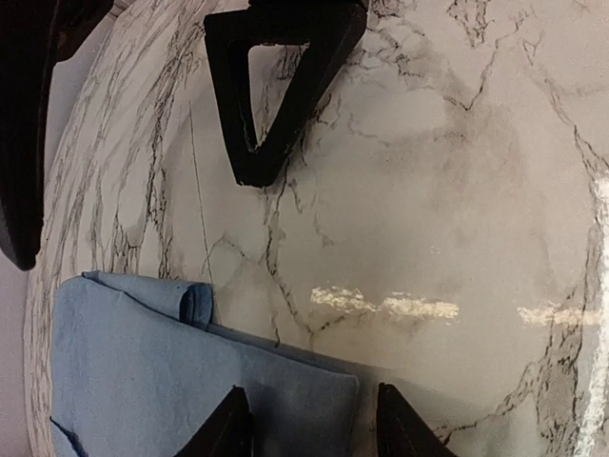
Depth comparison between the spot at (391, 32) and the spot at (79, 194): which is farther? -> the spot at (79, 194)
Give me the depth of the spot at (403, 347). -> 96 millimeters
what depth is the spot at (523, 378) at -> 75 millimeters
